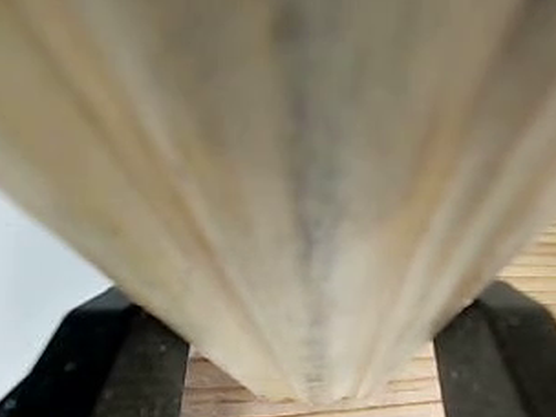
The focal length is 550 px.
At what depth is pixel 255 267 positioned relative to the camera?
0.062 metres

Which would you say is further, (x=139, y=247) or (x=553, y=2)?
(x=139, y=247)

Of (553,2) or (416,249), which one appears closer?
(553,2)

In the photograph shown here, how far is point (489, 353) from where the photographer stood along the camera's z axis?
0.068 m

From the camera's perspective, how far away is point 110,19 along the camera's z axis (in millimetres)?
41

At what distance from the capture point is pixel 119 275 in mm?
68

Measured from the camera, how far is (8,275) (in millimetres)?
220

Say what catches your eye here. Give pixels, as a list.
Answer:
- leg (304, 147)

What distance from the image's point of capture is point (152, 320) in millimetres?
80

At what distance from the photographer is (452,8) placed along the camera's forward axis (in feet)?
0.124

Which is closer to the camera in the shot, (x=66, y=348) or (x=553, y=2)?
(x=553, y=2)

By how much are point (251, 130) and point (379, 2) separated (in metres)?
0.015

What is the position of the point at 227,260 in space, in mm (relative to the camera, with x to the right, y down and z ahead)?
(-5, 6, 61)

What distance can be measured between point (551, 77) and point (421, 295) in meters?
0.033

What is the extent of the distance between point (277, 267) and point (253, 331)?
0.020m

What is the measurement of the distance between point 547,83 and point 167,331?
6.4cm

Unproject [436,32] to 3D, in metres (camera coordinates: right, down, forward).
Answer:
(0.011, -0.012, 0.039)

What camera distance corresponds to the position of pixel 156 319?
0.082m
